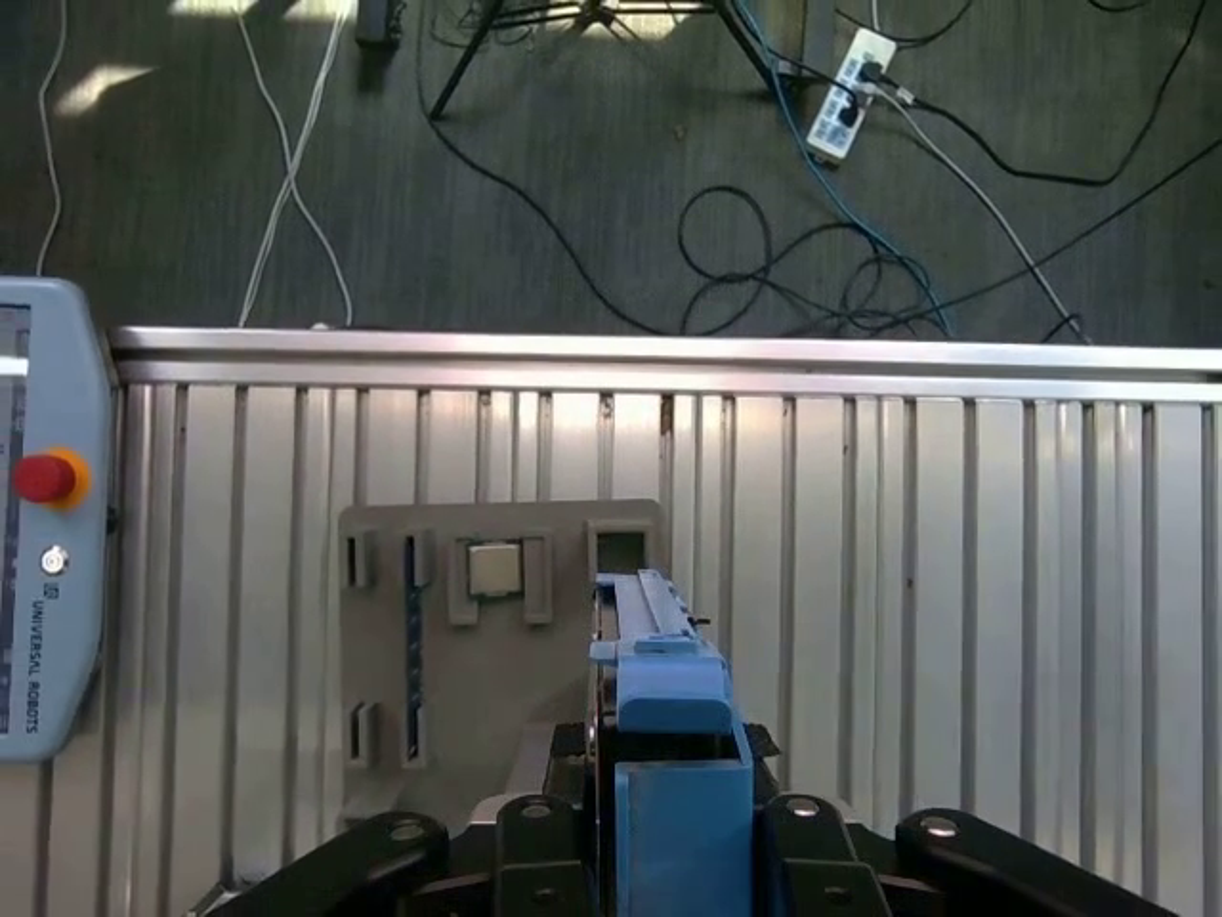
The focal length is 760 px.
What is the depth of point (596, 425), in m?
0.50
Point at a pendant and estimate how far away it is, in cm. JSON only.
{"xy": [48, 516], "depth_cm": 45.6}
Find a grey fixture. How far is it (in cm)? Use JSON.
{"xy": [478, 650], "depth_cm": 48.0}
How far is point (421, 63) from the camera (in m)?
1.36
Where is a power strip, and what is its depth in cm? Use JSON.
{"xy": [837, 94], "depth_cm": 133.5}
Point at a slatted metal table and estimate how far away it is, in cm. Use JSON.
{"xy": [953, 629], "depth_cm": 49.3}
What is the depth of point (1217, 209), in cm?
135.8
